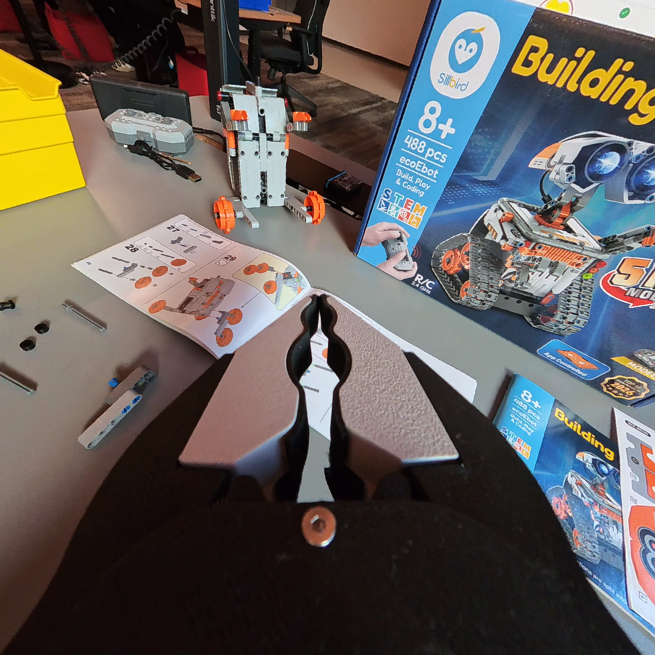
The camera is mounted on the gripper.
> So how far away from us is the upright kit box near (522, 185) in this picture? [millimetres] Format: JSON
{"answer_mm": 227}
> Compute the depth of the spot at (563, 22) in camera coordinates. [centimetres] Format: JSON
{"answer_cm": 17.2}
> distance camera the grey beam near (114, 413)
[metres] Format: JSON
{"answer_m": 0.185}
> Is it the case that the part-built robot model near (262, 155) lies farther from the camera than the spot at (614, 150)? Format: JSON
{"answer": true}
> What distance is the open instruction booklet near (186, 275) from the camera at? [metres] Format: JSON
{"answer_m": 0.278}
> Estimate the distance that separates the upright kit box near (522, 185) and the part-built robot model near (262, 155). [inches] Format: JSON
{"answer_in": 10.4}
